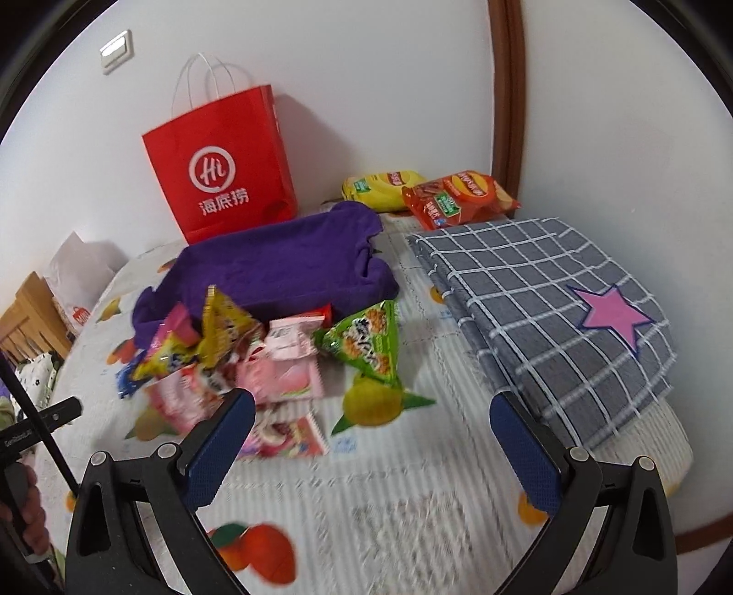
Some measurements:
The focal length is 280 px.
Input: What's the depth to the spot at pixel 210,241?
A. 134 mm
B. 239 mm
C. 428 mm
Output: C
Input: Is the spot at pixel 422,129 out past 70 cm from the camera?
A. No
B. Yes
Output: A
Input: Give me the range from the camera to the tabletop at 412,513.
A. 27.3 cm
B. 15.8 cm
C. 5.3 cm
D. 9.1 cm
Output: B
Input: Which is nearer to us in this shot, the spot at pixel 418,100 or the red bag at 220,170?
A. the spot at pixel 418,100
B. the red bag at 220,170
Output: B
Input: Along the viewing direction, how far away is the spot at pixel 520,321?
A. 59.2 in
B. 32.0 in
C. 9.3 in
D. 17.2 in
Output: C
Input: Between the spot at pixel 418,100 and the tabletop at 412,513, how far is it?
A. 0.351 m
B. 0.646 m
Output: B
